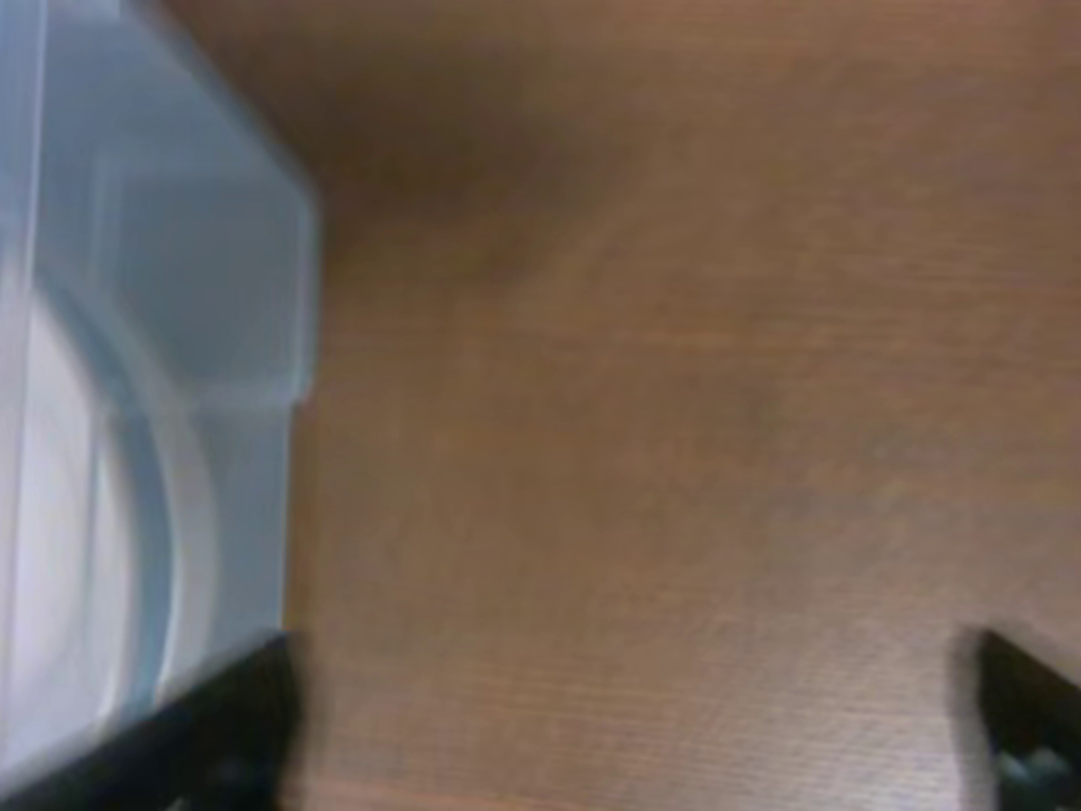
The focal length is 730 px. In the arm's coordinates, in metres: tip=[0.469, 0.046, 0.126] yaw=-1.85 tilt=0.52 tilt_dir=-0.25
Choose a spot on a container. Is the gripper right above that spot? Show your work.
Container: pixel (111, 212)
Where the gripper would land: (626, 556)
Offset right in the image ≈ -0.169 m
Offset up in the image ≈ 0.110 m
Image right, in the arm's axes = (cos(yaw), sin(yaw)) = (cos(-1.85), sin(-1.85)) = (-0.276, -0.961)
Image up, in the arm's axes = (-sin(yaw), cos(yaw)) = (0.961, -0.276)
Move = offset right × image right + offset up × image up = -0.169 × (-0.276, -0.961) + 0.110 × (0.961, -0.276) = (0.152, 0.132) m
New position = tip + move = (0.469, 0.046) + (0.152, 0.132) = (0.621, 0.178) m
Length of the move = √(0.152² + 0.132²) = 0.201 m
Lined up (within 0.02 m)? 0.201 ≥ 0.02, so no
